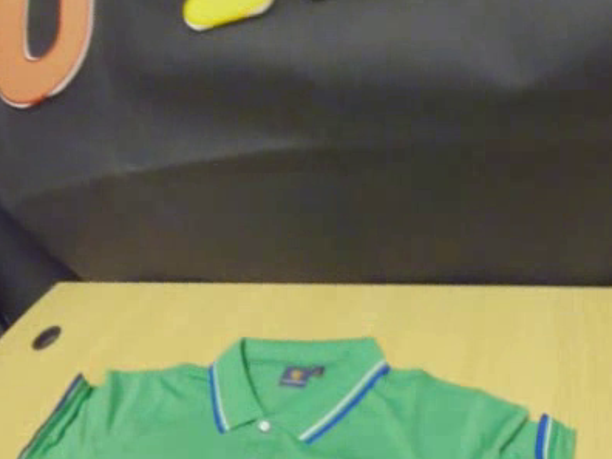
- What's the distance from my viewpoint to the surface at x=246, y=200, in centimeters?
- about 57.4 centimetres
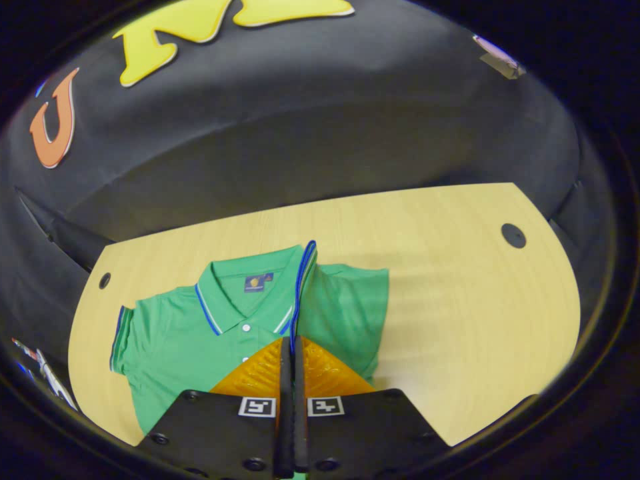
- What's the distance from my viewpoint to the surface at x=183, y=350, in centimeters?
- about 20.6 centimetres
